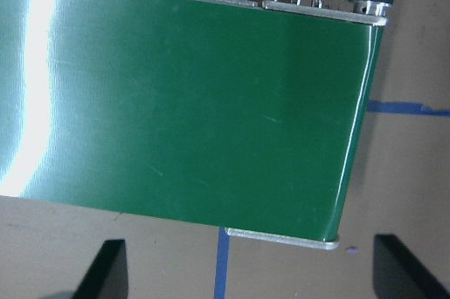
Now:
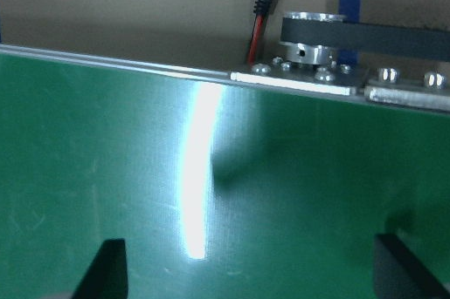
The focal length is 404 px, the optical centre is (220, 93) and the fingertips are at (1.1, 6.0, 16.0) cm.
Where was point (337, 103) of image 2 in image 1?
[248, 9]
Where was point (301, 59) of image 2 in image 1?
out of view
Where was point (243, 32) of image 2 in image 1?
out of view
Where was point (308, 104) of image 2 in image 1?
[232, 10]
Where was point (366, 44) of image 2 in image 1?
out of view
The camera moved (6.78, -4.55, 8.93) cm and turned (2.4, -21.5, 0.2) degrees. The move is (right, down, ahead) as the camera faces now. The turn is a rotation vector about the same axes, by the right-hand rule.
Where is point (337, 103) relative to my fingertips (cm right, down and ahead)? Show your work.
Match in image 1: (248, 9)
Lens distortion: small
With the camera's turn undone = (248, 9) rotated by (-2.4, 21.5, -0.2) degrees = (411, 19)
Shift in y = 19 − 103 = -84 px
Pixels from centre = 19 − 93 = -74 px
Depth = (focal length × move down − pixels from centre × move ahead) / shift = (404 × (-4.55) − (-74) × 8.93) / (-84) = (-1838.2 − (-660.82)) / (-84) = -1177.38 / (-84) = 14.0 cm
Right of the camera = (x − centre x) × depth / focal length = (337 − 220) × 14.0 / 404 = 4.1 cm
Down from the camera = (y − centre y) × depth / focal length = (103 − 93) × 14.0 / 404 = 0.3 cm
From the fingertips = (right, down, depth) − fingertips = (4.1, 0.3, 14.0) − (1.1, 6.0, 16.0) = (3.0, -5.7, -2.0) cm
Between the fingers? no
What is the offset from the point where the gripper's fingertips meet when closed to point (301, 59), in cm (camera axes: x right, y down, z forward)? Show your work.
Match in image 1: out of view, so can't triangulate
Depth by eye ≈ 17.4 cm
Right of the camera = (x − centre x) × depth / focal length = (301 − 220) × 17.4 / 404 = 3.5 cm
Down from the camera = (y − centre y) × depth / focal length = (59 − 93) × 17.4 / 404 = -1.5 cm
From the fingertips = (right, down, depth) − fingertips = (3.5, -1.5, 17.4) − (1.1, 6.0, 16.0) = (2.4, -7.5, 1.4) cm
Between the fingers? no
